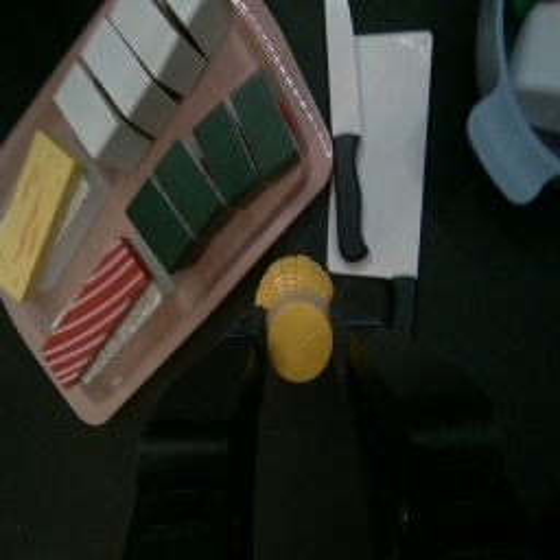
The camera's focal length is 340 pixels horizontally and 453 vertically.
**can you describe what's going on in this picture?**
a dark gripper is holding a yellow object with a ridged top over a dark surface. to the upper left there's a pink tray with white, green, yellow and red striped blocks, and a knife rests on a white board nearby. part of a light blue container shows at the top right.

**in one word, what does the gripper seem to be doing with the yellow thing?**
holding

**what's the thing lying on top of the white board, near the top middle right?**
a knife with a black handle

**Along the viewing direction, how far away is the black-handled knife located at [348, 169]?**
Maybe 8.2 inches.

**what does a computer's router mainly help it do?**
connect to a network

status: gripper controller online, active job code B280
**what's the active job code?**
the active job code is B280.

